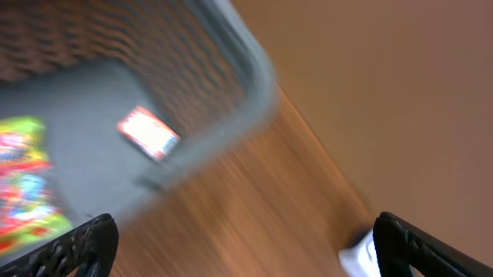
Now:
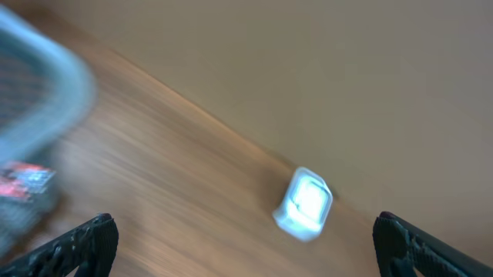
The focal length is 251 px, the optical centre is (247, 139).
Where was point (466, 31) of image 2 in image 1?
out of view
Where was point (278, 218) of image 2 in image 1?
[344, 259]
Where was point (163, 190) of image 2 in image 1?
[251, 186]
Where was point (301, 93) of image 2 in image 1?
[424, 148]
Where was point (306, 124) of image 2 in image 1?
[411, 178]
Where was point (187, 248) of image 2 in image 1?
[256, 250]
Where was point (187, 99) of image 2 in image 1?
[294, 105]
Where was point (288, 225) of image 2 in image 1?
[352, 269]
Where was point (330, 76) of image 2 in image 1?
[471, 145]
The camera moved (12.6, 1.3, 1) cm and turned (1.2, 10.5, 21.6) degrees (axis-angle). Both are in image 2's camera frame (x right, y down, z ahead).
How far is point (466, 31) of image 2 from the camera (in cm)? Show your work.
In image 1: out of view, so can't triangulate
Depth ~ 36.8 cm
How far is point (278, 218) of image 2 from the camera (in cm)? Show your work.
In image 1: (344, 259)
Lens distortion: small
With the camera's turn undone = (344, 259) rotated by (-1.2, -10.5, -21.6) degrees = (331, 224)
Parallax in x = 331 - 278 = 53 px
Pixels from centre = 331 - 247 = 84 px
Depth = (focal length * move right - pixels from centre * move ahead) / parallax = (251 * 12.6 - 84 * 1) / 53 = (3162.6 - 84) / 53 = 3078.6 / 53 = 58.1 cm
